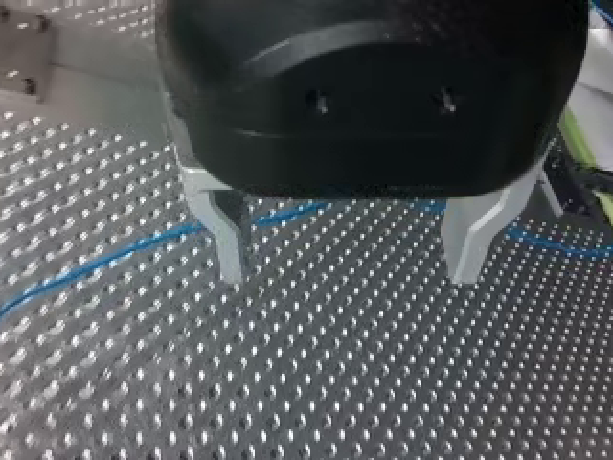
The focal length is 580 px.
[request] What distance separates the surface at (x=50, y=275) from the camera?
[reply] 383 millimetres
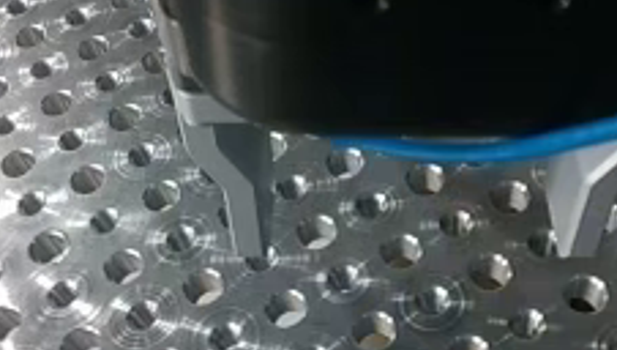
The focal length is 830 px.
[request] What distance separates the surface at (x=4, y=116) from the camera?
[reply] 225 millimetres
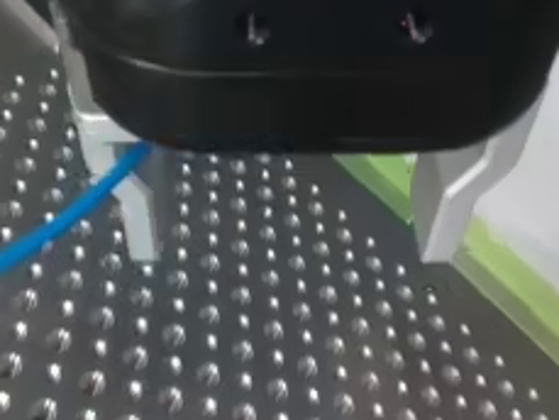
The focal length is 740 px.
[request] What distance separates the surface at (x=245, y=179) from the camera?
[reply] 366 millimetres
